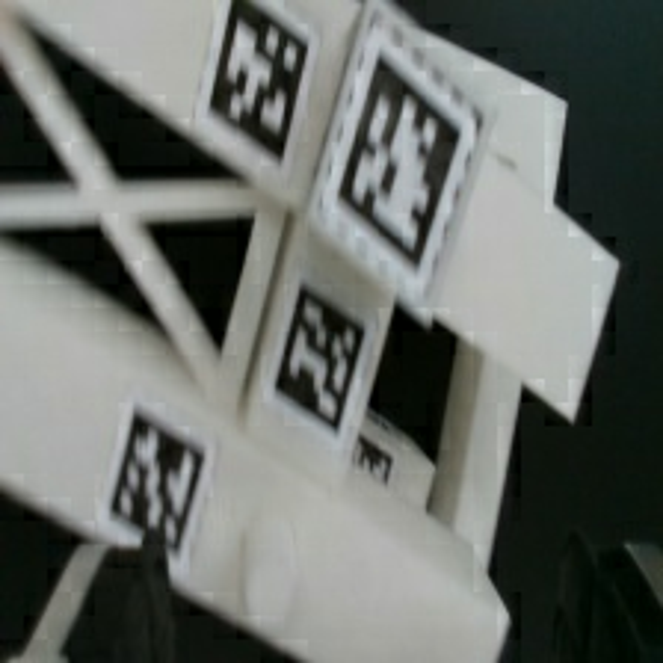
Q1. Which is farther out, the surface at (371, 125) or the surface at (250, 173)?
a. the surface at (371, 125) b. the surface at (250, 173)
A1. b.

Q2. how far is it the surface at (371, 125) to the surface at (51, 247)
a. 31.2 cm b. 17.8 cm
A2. b.

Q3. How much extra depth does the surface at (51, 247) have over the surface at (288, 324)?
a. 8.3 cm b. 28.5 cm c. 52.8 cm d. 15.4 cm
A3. a.

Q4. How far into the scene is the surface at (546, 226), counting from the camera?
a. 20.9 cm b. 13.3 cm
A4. b.

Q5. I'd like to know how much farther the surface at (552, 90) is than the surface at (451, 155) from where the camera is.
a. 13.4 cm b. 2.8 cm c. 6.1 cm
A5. a.

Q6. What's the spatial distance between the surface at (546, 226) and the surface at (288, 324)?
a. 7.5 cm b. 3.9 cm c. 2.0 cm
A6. a.

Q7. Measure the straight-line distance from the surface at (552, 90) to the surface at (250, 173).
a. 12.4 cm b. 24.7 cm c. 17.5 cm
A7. c.

